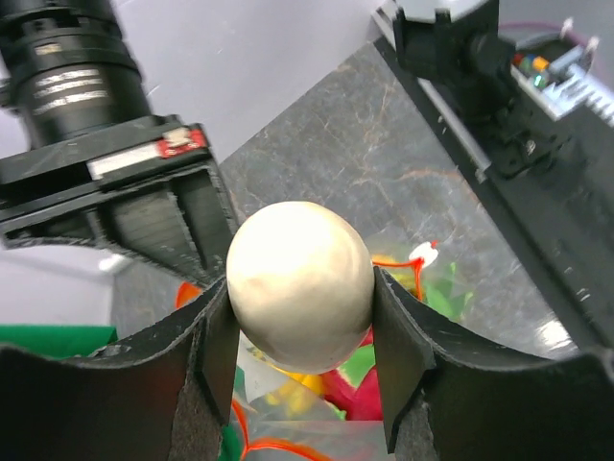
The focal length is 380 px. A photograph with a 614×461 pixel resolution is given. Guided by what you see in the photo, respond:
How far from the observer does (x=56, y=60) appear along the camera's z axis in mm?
162

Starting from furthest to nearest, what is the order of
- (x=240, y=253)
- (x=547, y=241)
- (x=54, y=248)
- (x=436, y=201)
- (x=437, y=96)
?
(x=54, y=248) → (x=437, y=96) → (x=436, y=201) → (x=547, y=241) → (x=240, y=253)

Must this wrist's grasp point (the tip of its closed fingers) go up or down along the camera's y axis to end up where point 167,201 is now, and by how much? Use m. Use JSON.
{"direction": "up", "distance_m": 0.034}

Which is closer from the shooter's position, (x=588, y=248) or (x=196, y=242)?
(x=196, y=242)

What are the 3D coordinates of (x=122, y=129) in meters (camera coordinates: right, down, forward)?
(-0.082, -0.044, 0.161)

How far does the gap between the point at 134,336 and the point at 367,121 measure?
1.639ft

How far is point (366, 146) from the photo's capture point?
1.700 ft

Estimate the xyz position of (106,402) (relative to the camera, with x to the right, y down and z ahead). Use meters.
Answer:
(-0.028, 0.023, 0.051)

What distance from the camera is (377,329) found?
0.137 m

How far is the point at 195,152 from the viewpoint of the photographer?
0.553 feet

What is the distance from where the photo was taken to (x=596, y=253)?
12.22 inches

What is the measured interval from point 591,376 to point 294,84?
2.226 feet

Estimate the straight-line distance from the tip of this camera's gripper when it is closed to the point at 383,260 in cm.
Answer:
29.4

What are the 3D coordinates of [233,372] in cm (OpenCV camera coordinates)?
(-2.7, 4.7, 12.7)

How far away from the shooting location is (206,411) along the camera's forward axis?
0.095m

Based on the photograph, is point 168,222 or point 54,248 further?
point 54,248

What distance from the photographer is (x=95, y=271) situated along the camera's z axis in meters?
0.800

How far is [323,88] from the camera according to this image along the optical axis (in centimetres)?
63.0

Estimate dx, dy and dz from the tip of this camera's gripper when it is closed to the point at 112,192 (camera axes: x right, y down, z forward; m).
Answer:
(-0.089, -0.036, 0.020)

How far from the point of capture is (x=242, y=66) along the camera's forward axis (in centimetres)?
61.0

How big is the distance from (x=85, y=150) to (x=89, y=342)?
20.4cm

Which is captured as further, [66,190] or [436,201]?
[436,201]

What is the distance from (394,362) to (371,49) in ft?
1.932

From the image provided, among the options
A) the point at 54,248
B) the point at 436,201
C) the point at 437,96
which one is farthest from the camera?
the point at 54,248

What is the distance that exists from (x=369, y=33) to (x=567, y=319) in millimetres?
537

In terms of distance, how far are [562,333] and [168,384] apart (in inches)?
13.12

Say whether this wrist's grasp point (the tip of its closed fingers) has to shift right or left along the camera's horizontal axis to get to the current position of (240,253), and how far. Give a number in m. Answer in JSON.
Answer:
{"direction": "left", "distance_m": 0.022}
